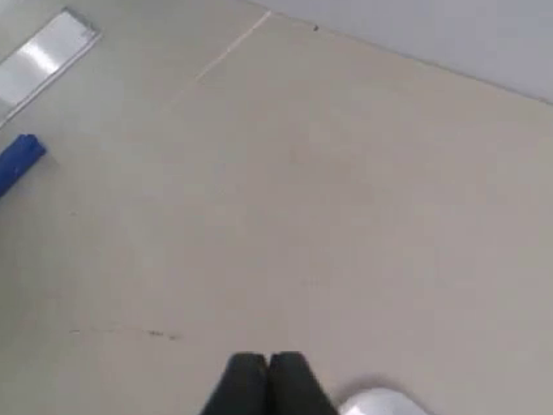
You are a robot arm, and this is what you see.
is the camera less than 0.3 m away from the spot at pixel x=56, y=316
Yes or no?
no
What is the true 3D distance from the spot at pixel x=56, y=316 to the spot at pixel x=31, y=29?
1034 mm
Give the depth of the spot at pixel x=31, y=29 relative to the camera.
1486 mm
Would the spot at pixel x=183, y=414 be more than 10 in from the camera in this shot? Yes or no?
yes
